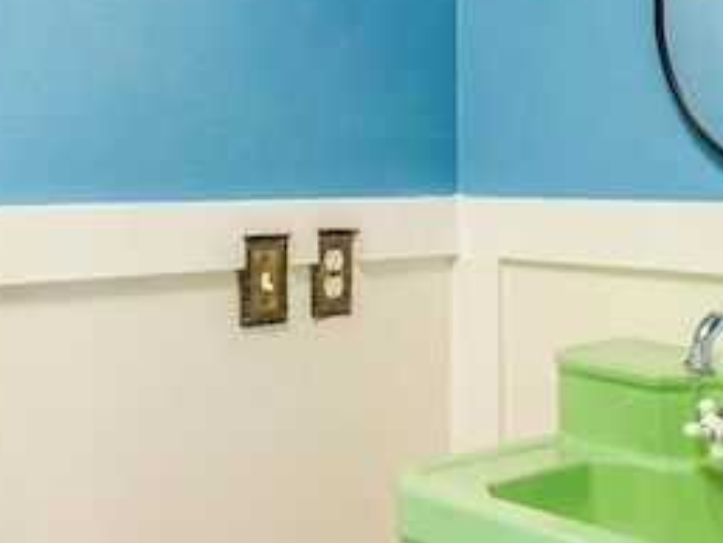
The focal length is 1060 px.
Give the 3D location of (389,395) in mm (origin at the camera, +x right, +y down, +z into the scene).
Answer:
(38, 184, 1663)

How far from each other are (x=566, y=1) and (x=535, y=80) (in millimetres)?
124

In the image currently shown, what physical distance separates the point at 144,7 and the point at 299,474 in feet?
2.27

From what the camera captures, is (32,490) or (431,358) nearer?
(32,490)

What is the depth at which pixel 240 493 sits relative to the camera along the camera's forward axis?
149 cm

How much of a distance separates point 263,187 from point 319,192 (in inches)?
4.0

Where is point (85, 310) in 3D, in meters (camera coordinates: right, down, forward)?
(-0.34, 0.05, 1.30)

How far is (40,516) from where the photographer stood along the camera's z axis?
4.21ft

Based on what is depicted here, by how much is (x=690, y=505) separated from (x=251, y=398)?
0.56 metres

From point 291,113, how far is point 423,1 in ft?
1.04

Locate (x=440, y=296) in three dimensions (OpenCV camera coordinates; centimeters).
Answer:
(12, 4, 172)

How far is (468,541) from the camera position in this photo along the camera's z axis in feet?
3.57

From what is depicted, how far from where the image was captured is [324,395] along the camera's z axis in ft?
5.17

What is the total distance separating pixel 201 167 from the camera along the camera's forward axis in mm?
1395

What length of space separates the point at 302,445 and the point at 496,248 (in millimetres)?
426

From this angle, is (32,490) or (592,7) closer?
(32,490)

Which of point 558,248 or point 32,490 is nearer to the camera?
point 32,490

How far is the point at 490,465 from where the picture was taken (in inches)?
50.1

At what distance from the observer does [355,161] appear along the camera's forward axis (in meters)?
1.58

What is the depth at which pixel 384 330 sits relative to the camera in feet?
5.39

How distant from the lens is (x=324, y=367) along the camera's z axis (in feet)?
5.16
